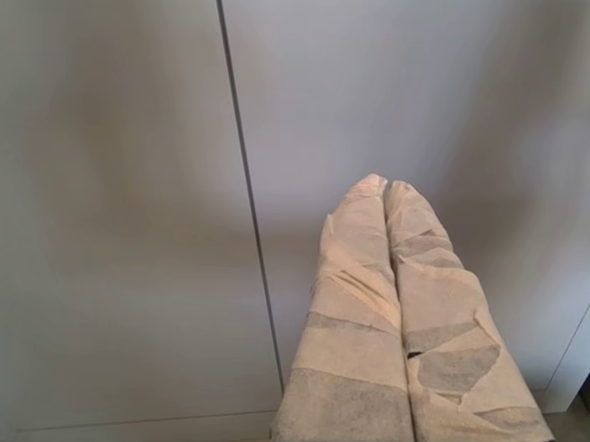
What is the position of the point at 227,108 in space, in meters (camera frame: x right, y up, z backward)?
(-0.059, 0.100, -0.496)

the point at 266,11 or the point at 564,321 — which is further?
the point at 564,321

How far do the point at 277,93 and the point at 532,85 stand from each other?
0.24 meters

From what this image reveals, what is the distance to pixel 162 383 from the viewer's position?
81.2 cm

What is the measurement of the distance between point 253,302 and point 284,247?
0.11 m

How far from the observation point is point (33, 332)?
699 mm

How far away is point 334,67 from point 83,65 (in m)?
0.21

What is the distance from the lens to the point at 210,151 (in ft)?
1.73

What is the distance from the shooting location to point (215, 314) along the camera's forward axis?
27.77 inches

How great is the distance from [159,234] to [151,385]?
319mm

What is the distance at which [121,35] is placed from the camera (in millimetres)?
444

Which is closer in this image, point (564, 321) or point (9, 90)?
point (9, 90)

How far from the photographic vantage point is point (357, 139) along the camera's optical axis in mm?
530

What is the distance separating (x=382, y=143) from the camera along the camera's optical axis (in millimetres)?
536

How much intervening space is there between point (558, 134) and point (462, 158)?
0.10 meters

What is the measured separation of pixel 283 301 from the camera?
2.290 ft

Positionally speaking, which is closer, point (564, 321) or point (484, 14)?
point (484, 14)

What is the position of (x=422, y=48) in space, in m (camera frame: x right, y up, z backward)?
(0.111, 0.149, -0.468)

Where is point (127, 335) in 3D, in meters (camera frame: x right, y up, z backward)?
(-0.215, -0.148, -0.720)

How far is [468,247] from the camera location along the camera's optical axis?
25.65 inches
